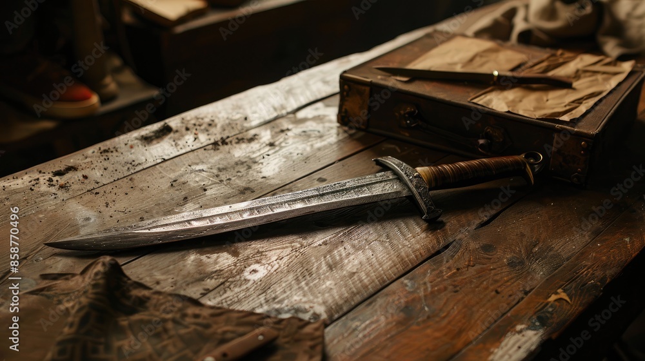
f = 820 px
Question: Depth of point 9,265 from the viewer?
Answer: 842 mm

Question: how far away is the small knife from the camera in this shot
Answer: 1056 mm

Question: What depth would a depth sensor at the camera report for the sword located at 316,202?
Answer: 907 mm

